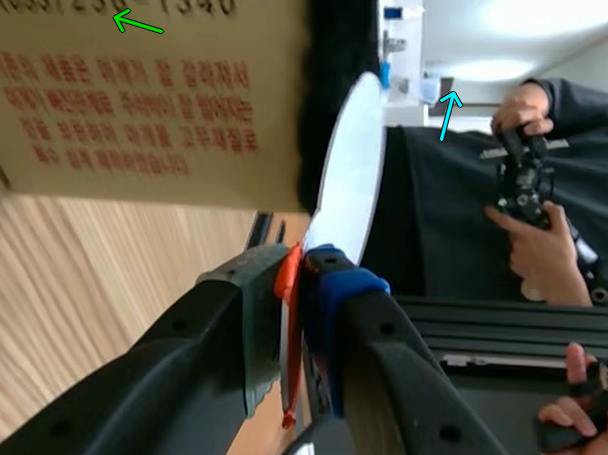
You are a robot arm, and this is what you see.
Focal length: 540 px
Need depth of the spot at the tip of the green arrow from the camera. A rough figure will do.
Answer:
13cm.
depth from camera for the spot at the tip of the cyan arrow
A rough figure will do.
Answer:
276cm.
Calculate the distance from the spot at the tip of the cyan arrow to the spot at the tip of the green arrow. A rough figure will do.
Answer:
283cm.
